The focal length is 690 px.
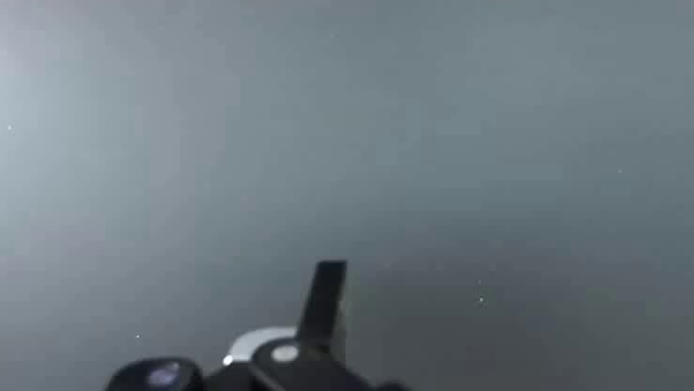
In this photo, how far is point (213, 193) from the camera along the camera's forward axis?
1.568 feet

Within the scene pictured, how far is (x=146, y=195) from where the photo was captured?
480mm

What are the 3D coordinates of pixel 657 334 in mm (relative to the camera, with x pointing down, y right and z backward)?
(99, 221, -472)

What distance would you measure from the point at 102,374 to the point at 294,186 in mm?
185

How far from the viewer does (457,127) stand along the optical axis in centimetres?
46.7

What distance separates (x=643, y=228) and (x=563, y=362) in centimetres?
11.0

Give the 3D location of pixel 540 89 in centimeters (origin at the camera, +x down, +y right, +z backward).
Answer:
(-7.2, 13.3, -46.3)

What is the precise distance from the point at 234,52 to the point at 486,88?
0.172 metres

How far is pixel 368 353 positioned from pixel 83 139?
9.50 inches

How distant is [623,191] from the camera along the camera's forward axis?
0.465 metres

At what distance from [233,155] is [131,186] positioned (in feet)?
0.235

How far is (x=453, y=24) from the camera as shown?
1.516 feet

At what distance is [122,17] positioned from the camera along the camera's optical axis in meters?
0.472

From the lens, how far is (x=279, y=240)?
0.478 metres

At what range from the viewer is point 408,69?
1.529ft

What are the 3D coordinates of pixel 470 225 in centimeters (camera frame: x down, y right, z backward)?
(2.1, 8.6, -47.2)

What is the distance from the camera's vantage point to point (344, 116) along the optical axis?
1.543 ft

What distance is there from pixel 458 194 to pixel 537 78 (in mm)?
96
